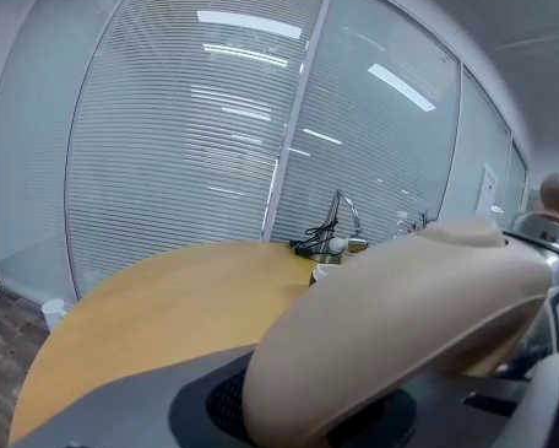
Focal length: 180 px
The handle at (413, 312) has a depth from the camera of 4.1cm.
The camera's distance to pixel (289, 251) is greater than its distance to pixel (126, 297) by 43.3cm.
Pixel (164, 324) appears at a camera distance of 19.1cm.
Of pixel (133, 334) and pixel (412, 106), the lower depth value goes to pixel (133, 334).
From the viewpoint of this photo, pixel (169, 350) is 15.7cm away.
